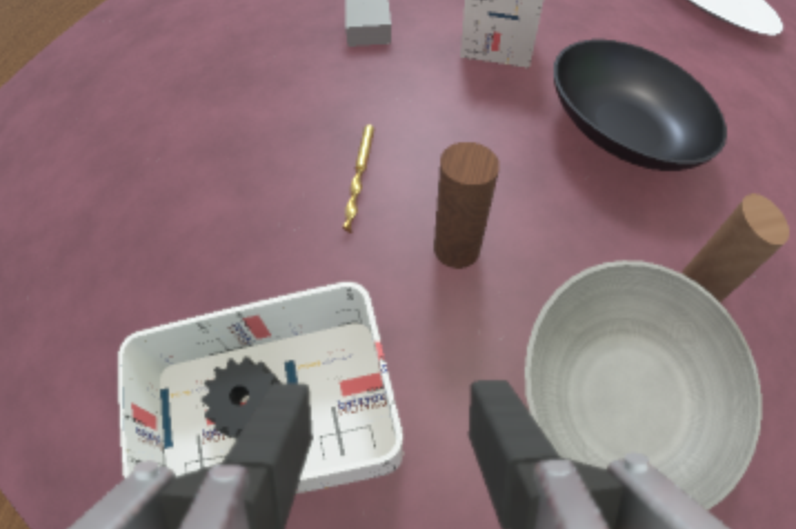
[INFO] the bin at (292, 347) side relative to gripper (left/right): left
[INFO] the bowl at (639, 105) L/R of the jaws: right
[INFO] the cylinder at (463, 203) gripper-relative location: right by 4.0 cm; up by 5.8 cm; forward by 14.3 cm
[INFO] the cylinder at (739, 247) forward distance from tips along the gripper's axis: 12.5 cm
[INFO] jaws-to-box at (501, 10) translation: right by 9.6 cm; up by 23.7 cm; forward by 28.4 cm
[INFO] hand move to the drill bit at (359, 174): left by 2.1 cm; up by 8.2 cm; forward by 23.9 cm
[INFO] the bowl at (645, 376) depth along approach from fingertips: 14.4 cm
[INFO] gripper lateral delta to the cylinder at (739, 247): right by 21.0 cm
